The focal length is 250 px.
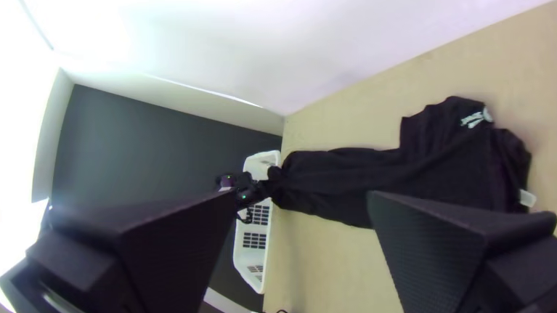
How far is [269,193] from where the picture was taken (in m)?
0.764

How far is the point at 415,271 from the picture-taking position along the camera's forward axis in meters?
0.069

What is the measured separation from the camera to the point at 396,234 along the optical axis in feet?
0.272

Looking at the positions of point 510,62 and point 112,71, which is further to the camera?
point 112,71

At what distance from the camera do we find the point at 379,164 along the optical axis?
437 mm

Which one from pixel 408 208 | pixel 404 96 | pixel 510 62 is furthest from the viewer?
pixel 404 96

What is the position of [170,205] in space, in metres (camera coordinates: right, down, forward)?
(-0.034, 0.015, 0.072)

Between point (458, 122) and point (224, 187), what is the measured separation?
0.646 m

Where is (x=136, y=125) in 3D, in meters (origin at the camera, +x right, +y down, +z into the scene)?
(-0.976, -0.188, 1.495)

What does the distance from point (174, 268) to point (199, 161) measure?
5.506 feet

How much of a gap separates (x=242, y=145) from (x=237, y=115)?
1.063 ft

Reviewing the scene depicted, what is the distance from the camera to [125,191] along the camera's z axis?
1.432m

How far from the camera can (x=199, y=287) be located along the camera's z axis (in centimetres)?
8.0

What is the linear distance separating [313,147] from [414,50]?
1.300 ft

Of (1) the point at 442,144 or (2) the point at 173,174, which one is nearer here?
(1) the point at 442,144

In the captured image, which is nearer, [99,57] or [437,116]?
[437,116]

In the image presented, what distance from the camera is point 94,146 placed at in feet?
4.443

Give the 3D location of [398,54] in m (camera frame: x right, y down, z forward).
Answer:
(0.332, -0.282, 0.597)

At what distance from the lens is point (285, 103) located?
1159mm

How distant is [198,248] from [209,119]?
1.748 m

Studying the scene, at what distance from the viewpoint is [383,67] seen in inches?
26.92

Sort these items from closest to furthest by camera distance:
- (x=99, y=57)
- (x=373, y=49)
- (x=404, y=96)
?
(x=404, y=96) → (x=373, y=49) → (x=99, y=57)

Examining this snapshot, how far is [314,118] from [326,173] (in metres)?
0.207
